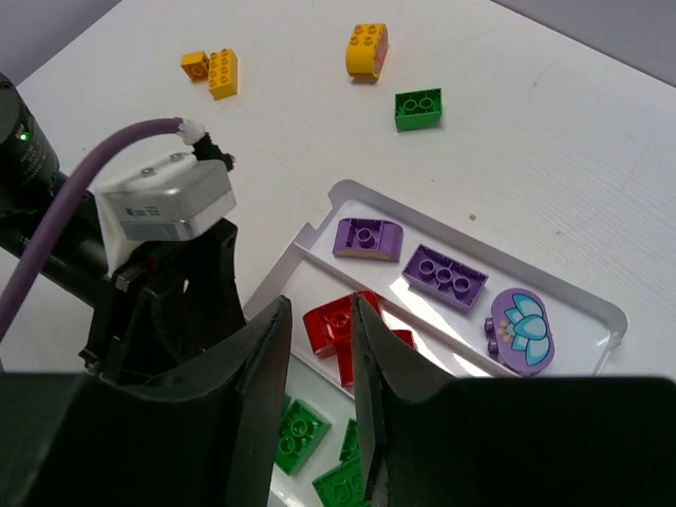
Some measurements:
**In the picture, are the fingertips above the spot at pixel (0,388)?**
yes

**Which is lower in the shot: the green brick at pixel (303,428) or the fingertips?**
the green brick at pixel (303,428)

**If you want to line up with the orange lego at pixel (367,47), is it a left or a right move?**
right

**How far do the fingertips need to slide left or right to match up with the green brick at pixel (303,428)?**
left by 2.2 centimetres

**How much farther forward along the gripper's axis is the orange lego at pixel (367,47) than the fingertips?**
38.0 centimetres

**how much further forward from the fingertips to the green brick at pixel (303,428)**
2.2 centimetres

